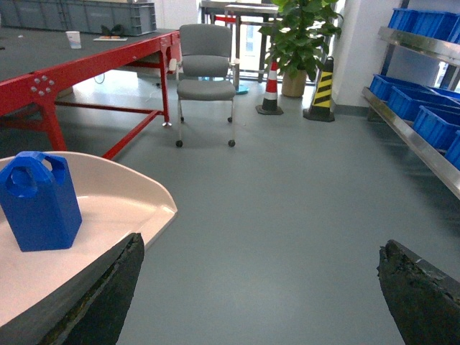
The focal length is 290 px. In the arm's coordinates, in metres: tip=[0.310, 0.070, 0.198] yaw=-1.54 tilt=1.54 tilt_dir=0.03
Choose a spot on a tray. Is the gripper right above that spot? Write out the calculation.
Tray: pixel (123, 202)
Spot straight below the gripper: below the picture
Offset right in the picture ≈ -0.139 m
Offset up in the picture ≈ 0.194 m
Picture right, in the arm's axes = (cos(yaw), sin(yaw)) = (cos(-1.54), sin(-1.54)) = (0.031, -1.000)
Picture up, in the arm's axes = (-sin(yaw), cos(yaw)) = (1.000, 0.031)
Move = offset right × picture right + offset up × picture up = -0.139 × (0.031, -1.000) + 0.194 × (1.000, 0.031) = (0.190, 0.145) m
Target = tip + move = (0.310, 0.070) + (0.190, 0.145) = (0.500, 0.215) m
Distance to move = √(0.190² + 0.145²) = 0.239 m
Lined up (within 0.02 m)? 0.239 ≥ 0.02, so no
